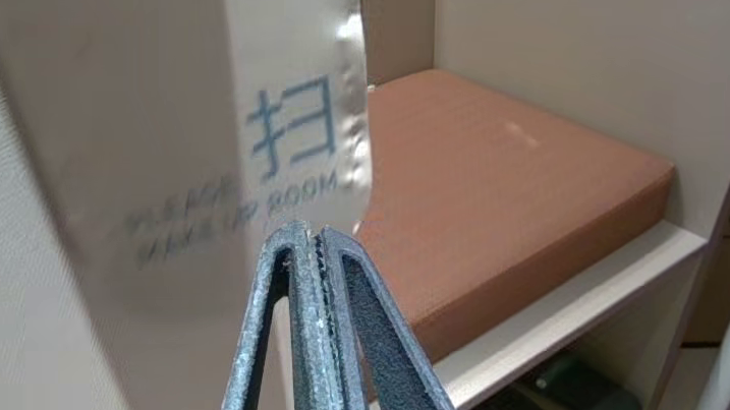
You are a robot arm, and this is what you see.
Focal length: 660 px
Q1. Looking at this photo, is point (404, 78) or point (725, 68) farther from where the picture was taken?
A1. point (404, 78)

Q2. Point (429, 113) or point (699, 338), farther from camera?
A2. point (699, 338)

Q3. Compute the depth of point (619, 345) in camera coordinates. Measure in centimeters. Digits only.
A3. 109.0

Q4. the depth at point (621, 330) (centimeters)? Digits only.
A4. 107.3

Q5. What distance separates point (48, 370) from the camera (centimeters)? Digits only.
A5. 23.8

